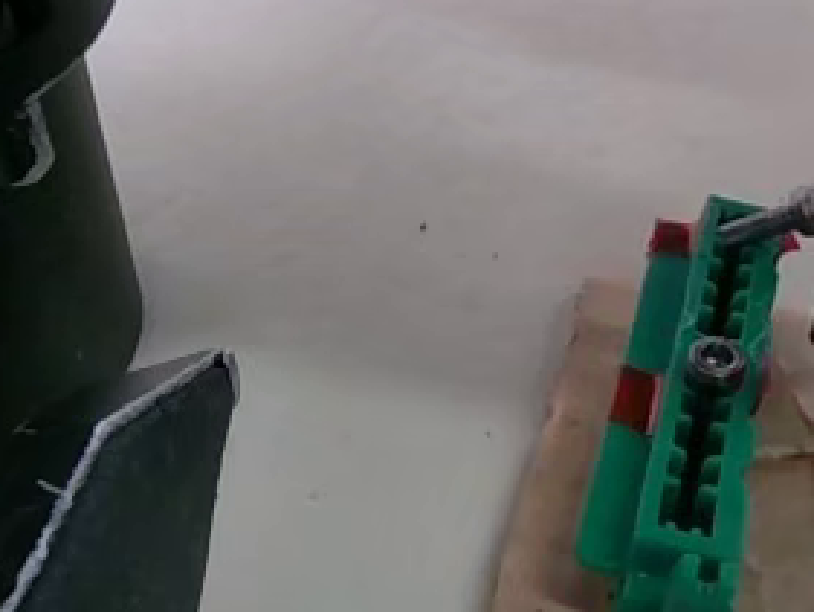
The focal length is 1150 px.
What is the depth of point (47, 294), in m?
0.10
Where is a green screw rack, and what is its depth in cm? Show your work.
Pixel: (667, 494)
Endpoints: (606, 431), (750, 451)
Size in the image = sqrt((750 - 606)^2 + (451 - 431)^2) = 145 px
True size: about 1.3 cm
Distance = focal length * true size / size in the image = 1150 * 1.3 / 145 = 10.3 cm
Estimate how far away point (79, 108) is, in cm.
10.0
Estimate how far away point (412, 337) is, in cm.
12.0
